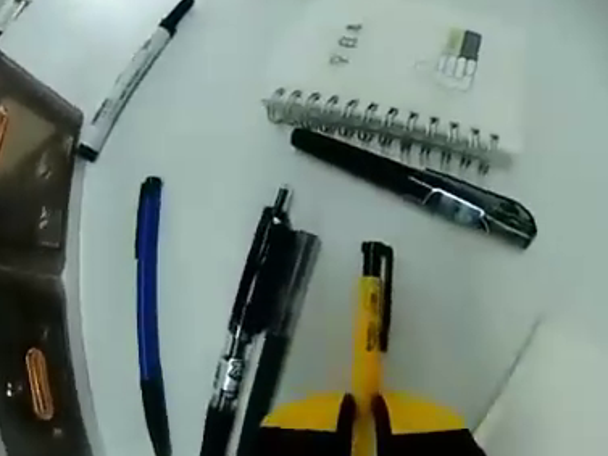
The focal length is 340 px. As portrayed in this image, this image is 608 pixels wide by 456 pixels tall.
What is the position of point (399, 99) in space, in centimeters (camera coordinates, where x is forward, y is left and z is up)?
(12.5, -3.6, 5.2)

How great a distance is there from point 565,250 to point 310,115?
0.118 metres

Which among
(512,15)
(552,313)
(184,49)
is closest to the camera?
(552,313)

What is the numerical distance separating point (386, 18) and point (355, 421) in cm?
17.1

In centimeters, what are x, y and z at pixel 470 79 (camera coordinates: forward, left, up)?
(11.9, -6.6, 6.3)

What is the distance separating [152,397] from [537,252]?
17.6 centimetres

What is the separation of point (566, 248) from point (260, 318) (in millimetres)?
123

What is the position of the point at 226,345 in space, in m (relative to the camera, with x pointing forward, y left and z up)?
(0.127, 0.032, -0.046)

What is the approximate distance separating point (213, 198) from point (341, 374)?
0.091 meters

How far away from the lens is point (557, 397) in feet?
0.300

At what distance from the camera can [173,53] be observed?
18.4cm

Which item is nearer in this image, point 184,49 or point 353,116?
point 353,116

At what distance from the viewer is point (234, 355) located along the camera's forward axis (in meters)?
0.124

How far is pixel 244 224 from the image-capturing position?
0.141 m

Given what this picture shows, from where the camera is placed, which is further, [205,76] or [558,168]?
[205,76]

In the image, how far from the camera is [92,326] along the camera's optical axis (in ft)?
0.508

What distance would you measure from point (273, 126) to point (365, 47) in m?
0.055

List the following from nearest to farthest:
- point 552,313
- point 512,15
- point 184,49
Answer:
1. point 552,313
2. point 512,15
3. point 184,49

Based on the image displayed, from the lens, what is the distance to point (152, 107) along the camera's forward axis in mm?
175

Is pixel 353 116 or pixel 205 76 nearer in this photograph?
pixel 353 116

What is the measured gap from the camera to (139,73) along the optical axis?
0.184 metres

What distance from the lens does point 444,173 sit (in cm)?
12.3

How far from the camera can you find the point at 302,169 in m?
0.140
